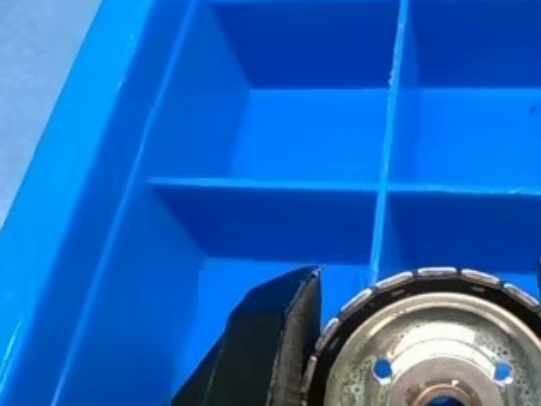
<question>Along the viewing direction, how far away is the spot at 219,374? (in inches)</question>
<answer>3.0 in.</answer>
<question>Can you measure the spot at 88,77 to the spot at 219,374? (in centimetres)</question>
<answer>8.3 cm.</answer>
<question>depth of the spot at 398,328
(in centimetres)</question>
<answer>9.1 cm.</answer>
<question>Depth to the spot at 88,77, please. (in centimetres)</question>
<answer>14.0 cm.</answer>
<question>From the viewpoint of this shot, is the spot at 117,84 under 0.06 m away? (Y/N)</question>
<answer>N.</answer>
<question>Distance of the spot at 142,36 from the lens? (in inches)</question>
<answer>5.7 in.</answer>
